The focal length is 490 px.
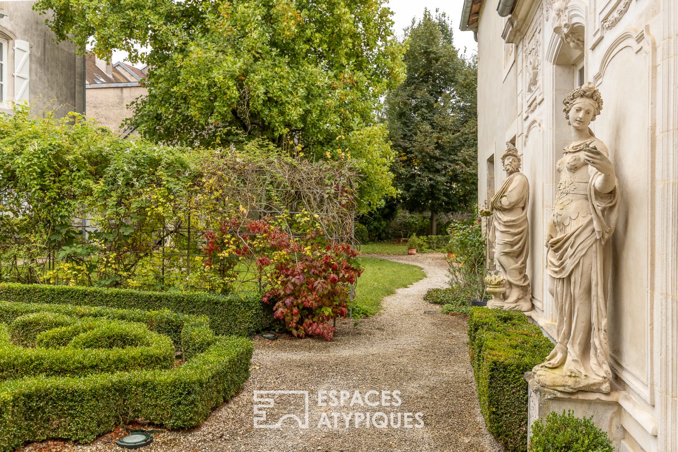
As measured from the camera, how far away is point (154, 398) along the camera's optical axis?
171 inches

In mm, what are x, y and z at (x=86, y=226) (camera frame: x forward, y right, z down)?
(8688, -4436, 4)

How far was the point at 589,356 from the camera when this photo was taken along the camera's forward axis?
3.42 m

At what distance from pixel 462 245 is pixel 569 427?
816 cm

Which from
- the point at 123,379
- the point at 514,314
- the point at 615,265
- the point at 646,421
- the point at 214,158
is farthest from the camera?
the point at 214,158

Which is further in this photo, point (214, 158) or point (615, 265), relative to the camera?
point (214, 158)

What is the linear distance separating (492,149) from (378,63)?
6353 millimetres

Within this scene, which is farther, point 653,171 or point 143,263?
point 143,263

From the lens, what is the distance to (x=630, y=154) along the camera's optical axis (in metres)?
3.27

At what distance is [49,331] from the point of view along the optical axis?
555 centimetres

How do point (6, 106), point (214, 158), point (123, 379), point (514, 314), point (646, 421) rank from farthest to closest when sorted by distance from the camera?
point (6, 106) > point (214, 158) > point (514, 314) > point (123, 379) > point (646, 421)

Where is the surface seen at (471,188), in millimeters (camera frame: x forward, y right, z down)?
(24359, 6543, -1862)

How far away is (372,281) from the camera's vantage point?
543 inches

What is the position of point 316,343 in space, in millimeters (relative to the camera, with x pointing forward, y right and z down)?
(7383, -335, 1754)

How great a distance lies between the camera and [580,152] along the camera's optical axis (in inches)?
138

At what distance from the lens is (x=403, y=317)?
9.49 metres

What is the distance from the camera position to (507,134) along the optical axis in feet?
28.4

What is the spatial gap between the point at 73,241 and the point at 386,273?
9258 millimetres

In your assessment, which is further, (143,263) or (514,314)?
(143,263)

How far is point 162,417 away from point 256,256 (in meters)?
3.72

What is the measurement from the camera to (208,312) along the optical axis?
7492 millimetres

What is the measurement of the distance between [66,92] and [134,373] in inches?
549

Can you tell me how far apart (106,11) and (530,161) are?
445 inches
